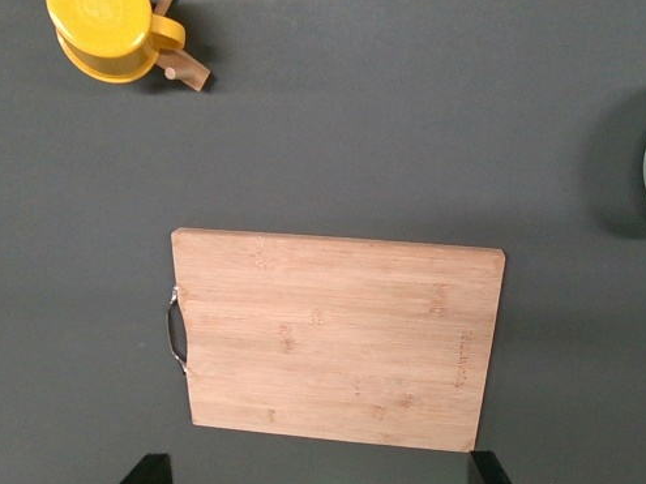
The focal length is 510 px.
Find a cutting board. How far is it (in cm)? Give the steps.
Location: (338, 338)
Edge pixels: (185, 329), (491, 351)
Size in pixels = √((491 - 185)² + (351 - 329)²) = 307 px
Real size ≈ 32.7 cm
Distance from the camera = focal length × real size / size in pixels = 510 × 32.7 / 307 = 54.3 cm
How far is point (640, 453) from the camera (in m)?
0.562
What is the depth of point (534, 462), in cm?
58.1
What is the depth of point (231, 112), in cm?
46.9
